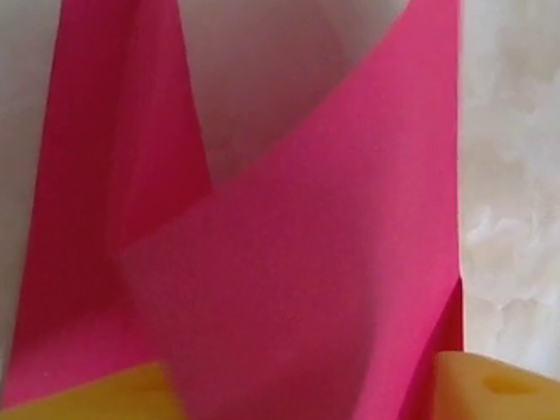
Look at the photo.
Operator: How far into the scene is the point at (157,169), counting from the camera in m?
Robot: The distance from the camera to the point at (157,169) is 0.113 metres.
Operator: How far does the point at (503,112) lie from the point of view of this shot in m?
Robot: Along the camera's viewing axis, the point at (503,112) is 0.173 metres out.
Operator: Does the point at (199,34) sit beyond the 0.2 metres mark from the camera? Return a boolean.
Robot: false
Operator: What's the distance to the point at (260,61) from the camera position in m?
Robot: From the viewpoint of this photo, the point at (260,61) is 0.123 metres away.
